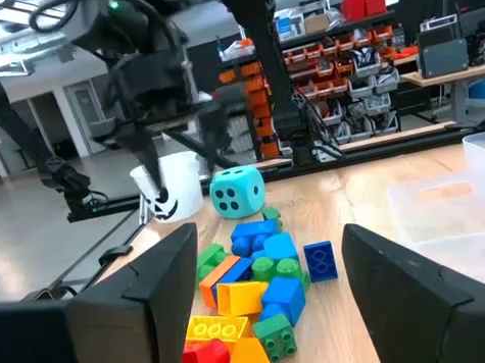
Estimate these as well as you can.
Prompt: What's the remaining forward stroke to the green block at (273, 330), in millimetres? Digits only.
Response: 135

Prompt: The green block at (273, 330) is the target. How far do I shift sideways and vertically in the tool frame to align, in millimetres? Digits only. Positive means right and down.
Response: 16, 176

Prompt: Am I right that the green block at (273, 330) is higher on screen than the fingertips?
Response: no

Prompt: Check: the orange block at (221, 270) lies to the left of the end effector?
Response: yes

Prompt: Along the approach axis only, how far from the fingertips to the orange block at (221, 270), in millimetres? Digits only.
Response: 244

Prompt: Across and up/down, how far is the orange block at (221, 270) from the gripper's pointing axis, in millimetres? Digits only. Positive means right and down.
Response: -39, 189

